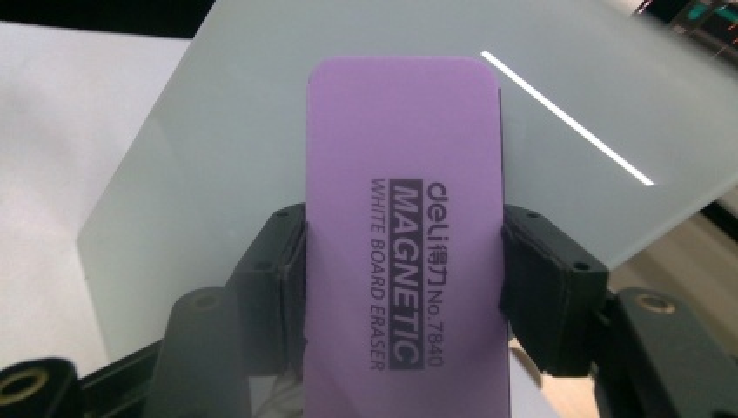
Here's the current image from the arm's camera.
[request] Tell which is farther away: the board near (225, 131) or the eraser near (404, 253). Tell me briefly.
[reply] For the board near (225, 131) versus the eraser near (404, 253), the deeper object is the board.
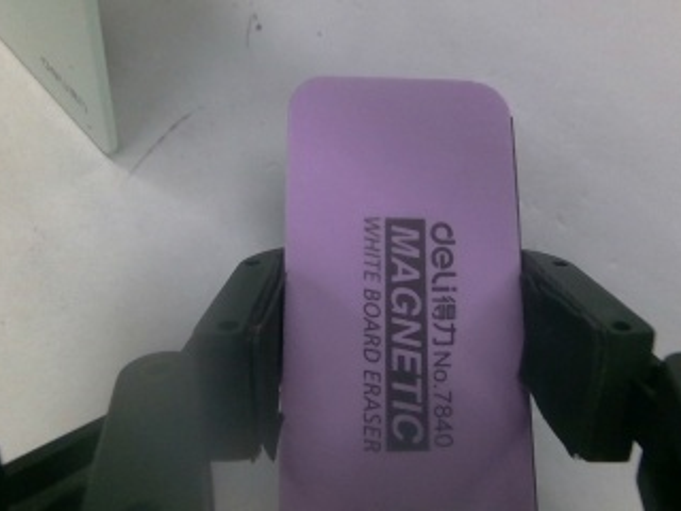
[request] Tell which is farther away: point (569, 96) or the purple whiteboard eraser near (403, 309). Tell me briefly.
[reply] For point (569, 96) versus the purple whiteboard eraser near (403, 309), the deeper object is point (569, 96).
